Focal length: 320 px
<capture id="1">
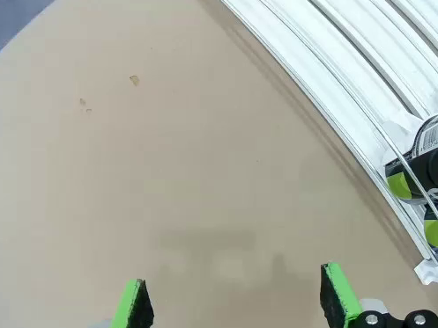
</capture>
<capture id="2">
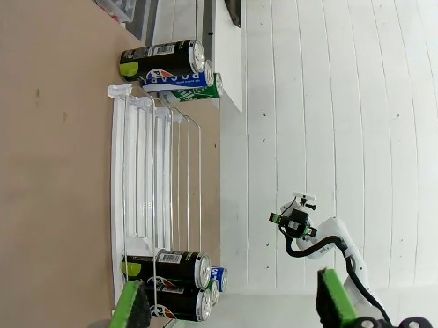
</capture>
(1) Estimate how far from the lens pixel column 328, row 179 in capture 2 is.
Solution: Looks like 204.9 cm.
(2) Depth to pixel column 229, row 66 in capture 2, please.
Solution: It's roughly 138.2 cm from the lens.
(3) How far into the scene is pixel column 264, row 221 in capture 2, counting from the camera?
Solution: Approximately 211.6 cm.
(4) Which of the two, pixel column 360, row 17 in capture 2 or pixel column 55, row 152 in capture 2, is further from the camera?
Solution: Pixel column 360, row 17 in capture 2 is the farther one.
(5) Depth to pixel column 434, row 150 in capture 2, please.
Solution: About 187.6 cm from the camera.
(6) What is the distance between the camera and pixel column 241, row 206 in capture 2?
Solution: The camera is 216.2 cm from pixel column 241, row 206 in capture 2.
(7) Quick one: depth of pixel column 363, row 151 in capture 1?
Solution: Close to 24.5 cm.
